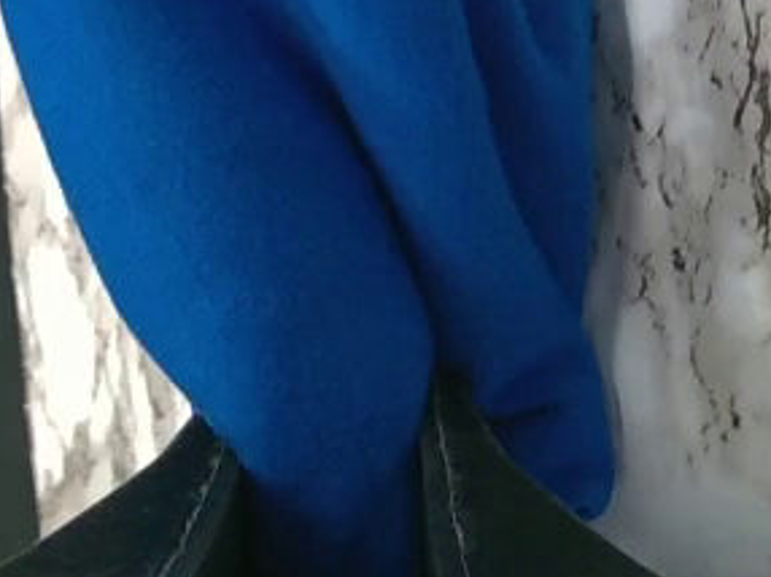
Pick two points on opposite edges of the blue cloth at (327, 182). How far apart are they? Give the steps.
Real span ~ 6.5 cm
Endpoints: (78, 218), (590, 145)
Apparent span = sqrt((590 - 78)**2 + (218 - 145)**2) = 517 px
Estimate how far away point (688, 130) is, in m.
0.138
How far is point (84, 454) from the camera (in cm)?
29.6
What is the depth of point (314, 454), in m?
0.113
